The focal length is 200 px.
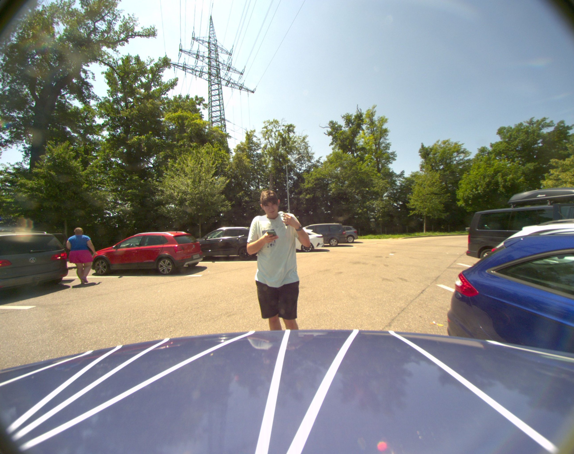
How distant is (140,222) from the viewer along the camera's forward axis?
1979cm

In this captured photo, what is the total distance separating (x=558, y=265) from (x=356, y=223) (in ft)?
97.9

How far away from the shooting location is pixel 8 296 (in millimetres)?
5505

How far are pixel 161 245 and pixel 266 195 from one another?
71.8 feet

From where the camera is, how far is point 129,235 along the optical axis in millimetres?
20392

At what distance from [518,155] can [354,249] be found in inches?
2565

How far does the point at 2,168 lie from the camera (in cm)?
1785

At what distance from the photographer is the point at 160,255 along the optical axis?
6.82 m

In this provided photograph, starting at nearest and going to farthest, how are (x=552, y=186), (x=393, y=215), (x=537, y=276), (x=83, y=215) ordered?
(x=537, y=276) → (x=83, y=215) → (x=552, y=186) → (x=393, y=215)

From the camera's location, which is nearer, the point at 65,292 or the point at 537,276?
the point at 537,276

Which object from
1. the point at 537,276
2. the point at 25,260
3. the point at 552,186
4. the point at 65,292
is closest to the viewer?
the point at 537,276

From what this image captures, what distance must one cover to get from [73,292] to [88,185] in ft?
33.8

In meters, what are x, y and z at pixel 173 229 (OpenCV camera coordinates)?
(-11.91, 0.01, 20.85)

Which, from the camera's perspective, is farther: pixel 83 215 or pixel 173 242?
pixel 83 215

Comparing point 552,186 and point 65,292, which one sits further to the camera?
point 552,186

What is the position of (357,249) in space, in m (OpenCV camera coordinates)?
(4.57, 1.36, 13.34)

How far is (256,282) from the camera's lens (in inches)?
79.7

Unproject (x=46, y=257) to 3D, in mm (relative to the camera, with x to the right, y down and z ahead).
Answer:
(-6517, 770, 5433)

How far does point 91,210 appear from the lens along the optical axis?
12642mm

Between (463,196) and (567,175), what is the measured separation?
1248 cm

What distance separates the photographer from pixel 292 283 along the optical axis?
211 cm

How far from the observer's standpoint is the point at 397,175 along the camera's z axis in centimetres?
3934

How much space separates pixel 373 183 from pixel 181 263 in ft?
90.5
